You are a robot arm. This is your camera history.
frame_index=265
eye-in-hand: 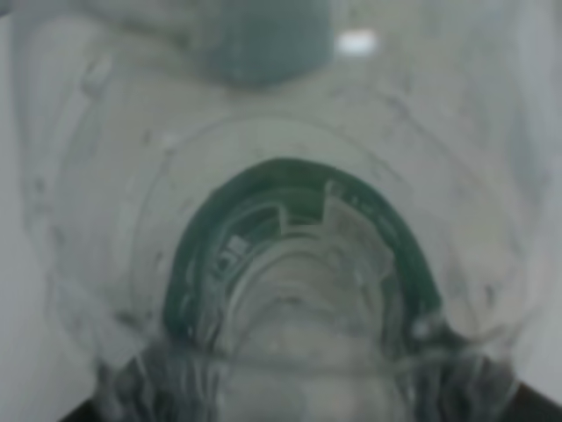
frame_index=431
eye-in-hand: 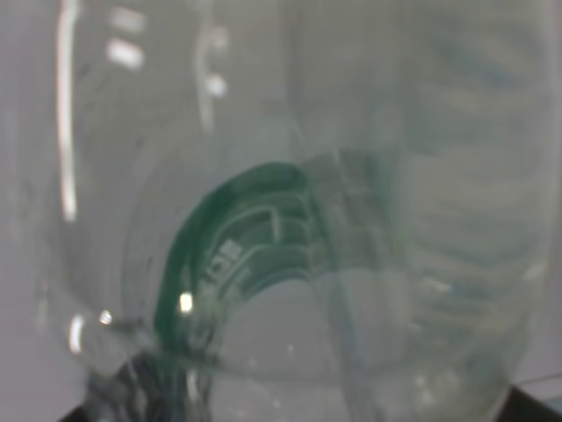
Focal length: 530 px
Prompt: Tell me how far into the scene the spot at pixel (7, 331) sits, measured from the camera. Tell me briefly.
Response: 274 mm from the camera.

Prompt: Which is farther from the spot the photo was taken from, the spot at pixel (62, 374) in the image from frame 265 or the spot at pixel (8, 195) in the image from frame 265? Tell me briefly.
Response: The spot at pixel (8, 195) in the image from frame 265.

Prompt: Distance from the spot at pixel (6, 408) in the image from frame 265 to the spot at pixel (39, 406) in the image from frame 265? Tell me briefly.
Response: About 15 mm apart.

